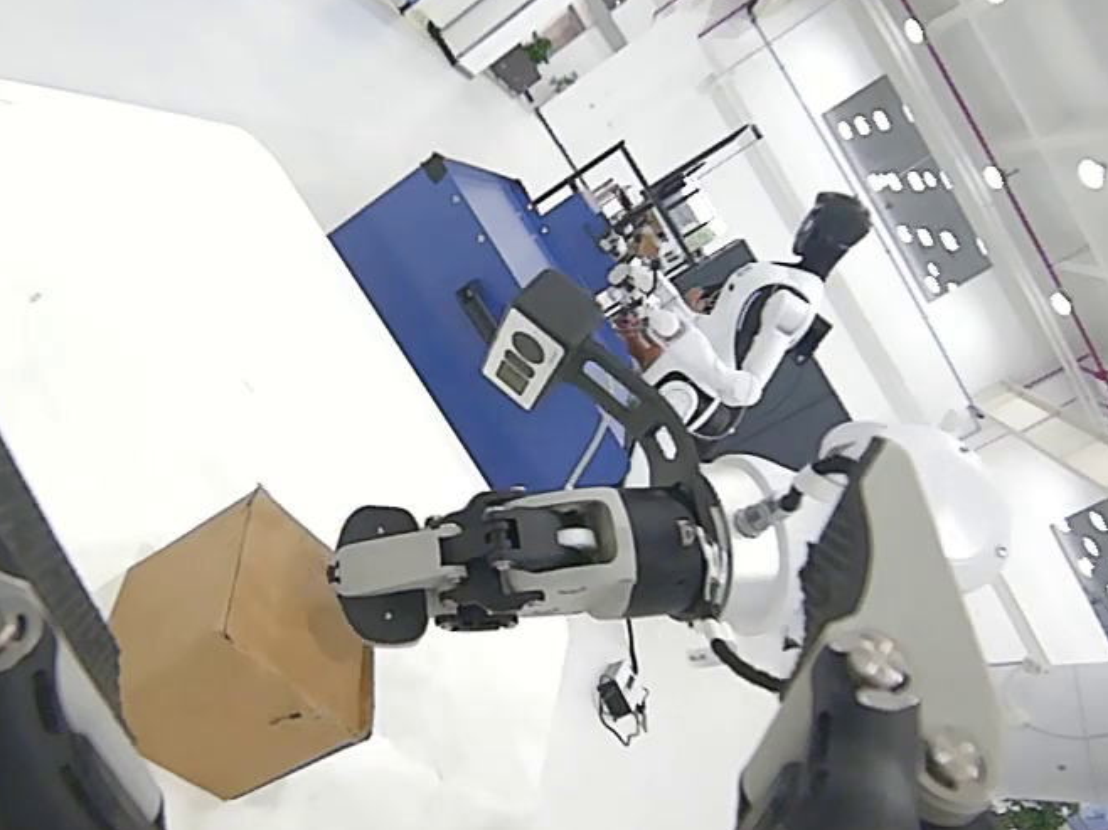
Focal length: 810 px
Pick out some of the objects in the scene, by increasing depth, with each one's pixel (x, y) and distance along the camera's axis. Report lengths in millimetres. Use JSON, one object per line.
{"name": "brown cardboard box", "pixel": [241, 669], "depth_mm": 291}
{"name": "white humanoid robot", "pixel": [711, 366], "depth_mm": 2410}

